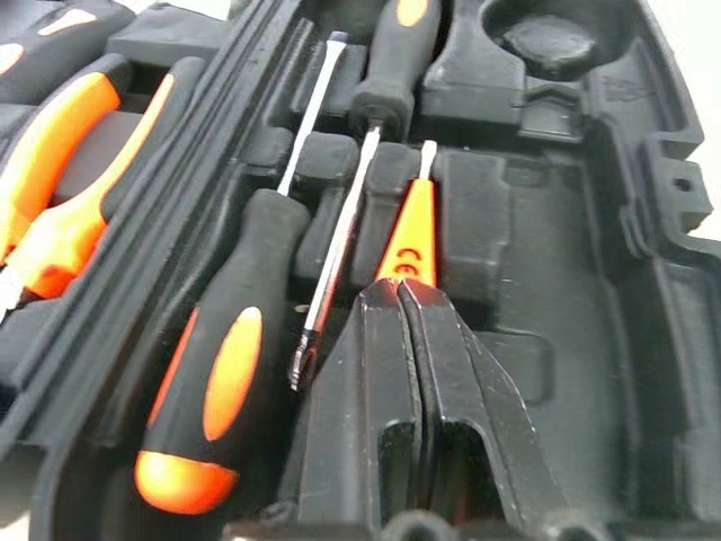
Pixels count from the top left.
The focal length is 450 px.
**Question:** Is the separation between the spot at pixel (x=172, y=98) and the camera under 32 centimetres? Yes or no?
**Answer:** yes

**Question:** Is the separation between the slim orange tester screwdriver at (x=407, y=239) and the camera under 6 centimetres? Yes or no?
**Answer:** no

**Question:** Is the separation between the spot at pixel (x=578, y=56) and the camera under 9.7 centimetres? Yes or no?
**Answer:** no

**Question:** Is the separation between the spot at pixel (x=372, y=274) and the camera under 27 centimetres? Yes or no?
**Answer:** yes

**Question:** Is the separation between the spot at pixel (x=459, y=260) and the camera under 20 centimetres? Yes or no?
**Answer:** yes

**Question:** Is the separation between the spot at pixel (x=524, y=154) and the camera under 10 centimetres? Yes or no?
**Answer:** no

